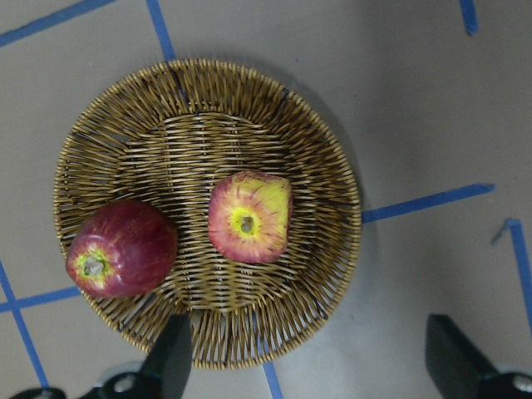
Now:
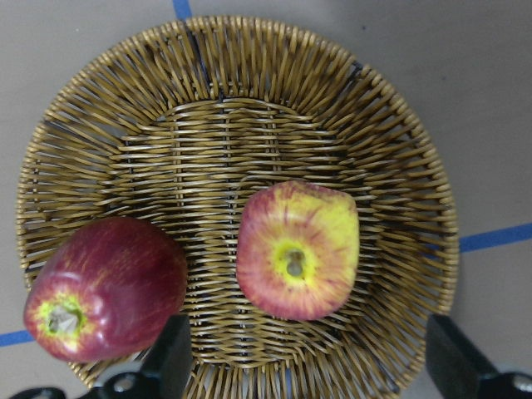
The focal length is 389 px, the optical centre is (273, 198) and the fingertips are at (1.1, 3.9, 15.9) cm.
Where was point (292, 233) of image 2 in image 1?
[242, 204]
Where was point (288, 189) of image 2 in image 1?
[241, 175]
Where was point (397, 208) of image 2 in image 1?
[324, 188]
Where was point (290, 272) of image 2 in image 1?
[243, 230]
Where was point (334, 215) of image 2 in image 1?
[270, 191]
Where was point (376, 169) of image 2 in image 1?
[309, 161]
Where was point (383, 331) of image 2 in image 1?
[318, 277]
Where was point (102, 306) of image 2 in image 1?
[119, 256]
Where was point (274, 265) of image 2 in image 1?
[233, 226]
